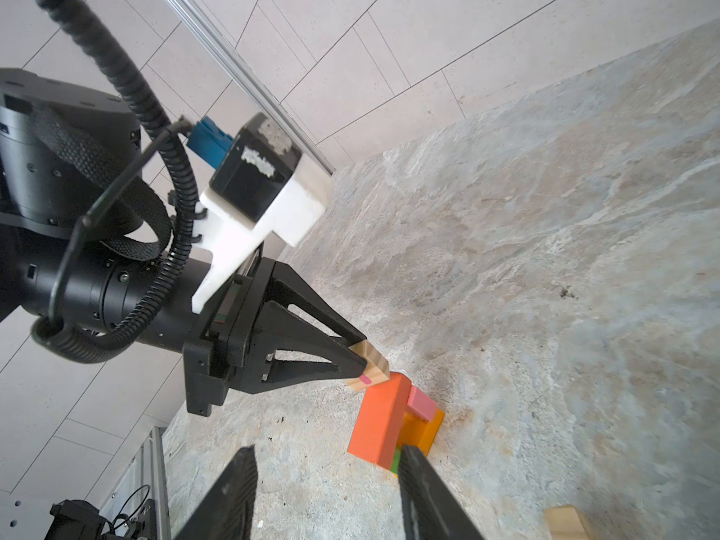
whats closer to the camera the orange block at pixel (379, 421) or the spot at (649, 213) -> orange block at pixel (379, 421)
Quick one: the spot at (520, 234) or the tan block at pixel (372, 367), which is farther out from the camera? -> spot at (520, 234)
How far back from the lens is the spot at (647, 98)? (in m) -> 0.311
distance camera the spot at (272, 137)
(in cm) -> 12.7
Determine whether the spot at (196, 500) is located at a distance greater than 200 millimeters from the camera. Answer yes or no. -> Yes
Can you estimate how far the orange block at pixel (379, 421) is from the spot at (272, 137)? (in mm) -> 177
